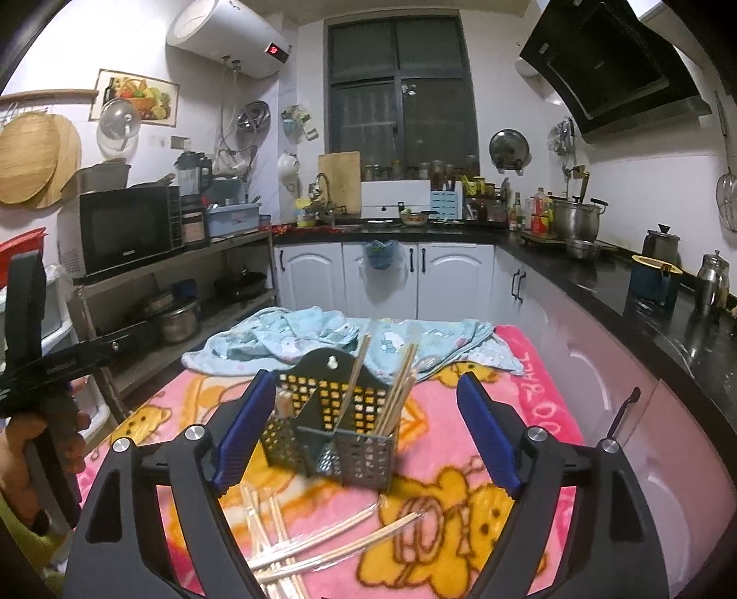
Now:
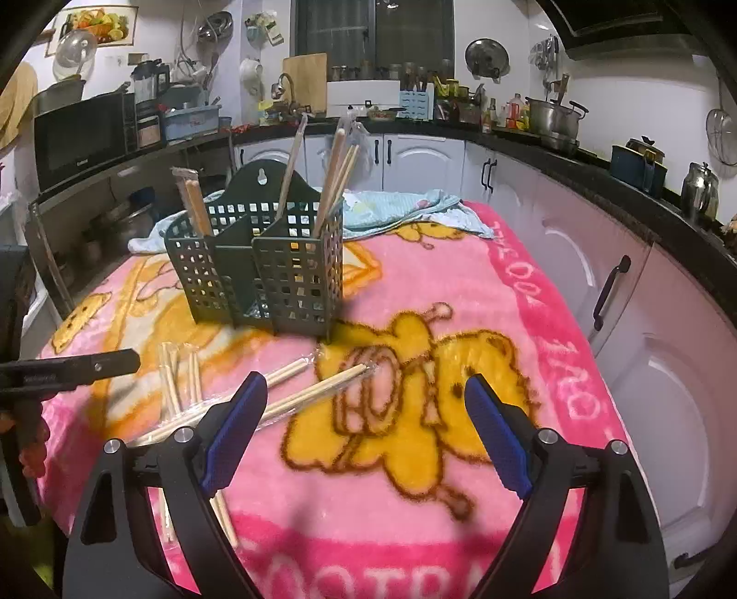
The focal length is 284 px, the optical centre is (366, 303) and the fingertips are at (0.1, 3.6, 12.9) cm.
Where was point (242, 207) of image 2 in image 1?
[312, 381]
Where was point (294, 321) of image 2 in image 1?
[360, 479]
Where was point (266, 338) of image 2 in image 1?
[336, 489]
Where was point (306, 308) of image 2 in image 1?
[372, 472]
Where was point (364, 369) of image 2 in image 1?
[416, 516]
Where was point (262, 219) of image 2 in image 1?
[331, 396]
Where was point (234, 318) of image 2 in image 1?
[308, 471]
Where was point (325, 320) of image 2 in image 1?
[387, 479]
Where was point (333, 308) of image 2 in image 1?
[392, 468]
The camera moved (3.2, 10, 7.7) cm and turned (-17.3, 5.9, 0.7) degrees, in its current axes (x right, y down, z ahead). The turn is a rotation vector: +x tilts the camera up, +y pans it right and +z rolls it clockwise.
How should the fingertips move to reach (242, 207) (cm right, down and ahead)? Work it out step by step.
In image 1: (312, 381)
Lens distortion: too large to triangulate
Depth ≈ 28.0 cm
Right of the camera ≈ -13.7 cm
Down from the camera ≈ -10.6 cm
From the fingertips = (right, down, depth) - fingertips = (-13.7, -10.6, 28.0) - (0.1, 3.6, 12.9) = (-13.8, -14.2, 15.1) cm
If I closed now, would that point be between the fingertips? no
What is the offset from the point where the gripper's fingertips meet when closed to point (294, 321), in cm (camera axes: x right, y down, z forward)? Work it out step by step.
In image 1: (360, 479)
Lens distortion: too large to triangulate
Depth ≈ 27.1 cm
Right of the camera ≈ -7.0 cm
Down from the camera ≈ 1.8 cm
From the fingertips = (right, down, depth) - fingertips = (-7.0, 1.8, 27.1) - (0.1, 3.6, 12.9) = (-7.1, -1.8, 14.2) cm
If I closed now, would that point be between the fingertips? no
